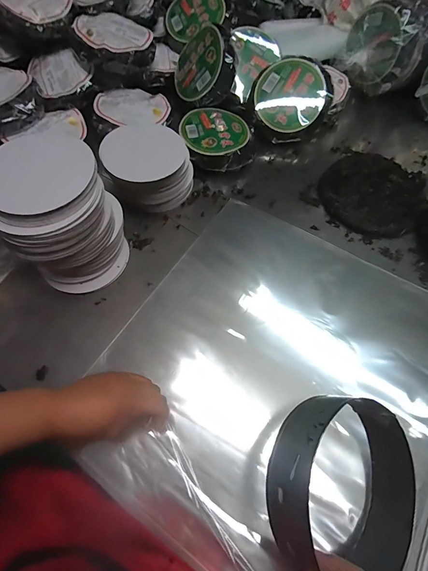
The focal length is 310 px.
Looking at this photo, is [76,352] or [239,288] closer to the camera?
[76,352]

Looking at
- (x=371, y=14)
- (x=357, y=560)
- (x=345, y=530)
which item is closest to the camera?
(x=357, y=560)

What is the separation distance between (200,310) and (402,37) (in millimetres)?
676

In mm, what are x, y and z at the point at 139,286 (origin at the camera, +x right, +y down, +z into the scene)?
(-121, 2, 504)

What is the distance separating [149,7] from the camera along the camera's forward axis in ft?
2.412

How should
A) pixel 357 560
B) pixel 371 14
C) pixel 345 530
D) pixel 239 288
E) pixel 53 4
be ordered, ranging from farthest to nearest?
pixel 371 14
pixel 53 4
pixel 239 288
pixel 345 530
pixel 357 560

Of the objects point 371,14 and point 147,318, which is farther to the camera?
point 371,14

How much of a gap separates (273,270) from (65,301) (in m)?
0.338

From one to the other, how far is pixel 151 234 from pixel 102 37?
0.389 m

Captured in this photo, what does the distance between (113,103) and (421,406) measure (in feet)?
2.439

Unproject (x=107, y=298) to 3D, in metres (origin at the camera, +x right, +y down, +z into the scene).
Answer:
(-0.169, 0.020, 0.494)

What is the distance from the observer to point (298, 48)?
29.37 inches

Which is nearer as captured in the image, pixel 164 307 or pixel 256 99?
pixel 164 307

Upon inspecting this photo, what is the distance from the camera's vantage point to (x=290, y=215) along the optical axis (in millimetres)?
584

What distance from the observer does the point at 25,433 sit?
0.303m

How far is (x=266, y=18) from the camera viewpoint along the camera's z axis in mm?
736

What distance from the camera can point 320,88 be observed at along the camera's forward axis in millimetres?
616

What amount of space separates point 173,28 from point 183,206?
0.464m

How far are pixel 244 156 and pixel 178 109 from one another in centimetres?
19.8

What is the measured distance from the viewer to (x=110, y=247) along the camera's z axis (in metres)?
0.479

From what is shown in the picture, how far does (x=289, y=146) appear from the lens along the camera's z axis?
673 mm

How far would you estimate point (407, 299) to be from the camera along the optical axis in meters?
0.507

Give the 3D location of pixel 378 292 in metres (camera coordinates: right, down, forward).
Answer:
(0.273, 0.012, 0.517)
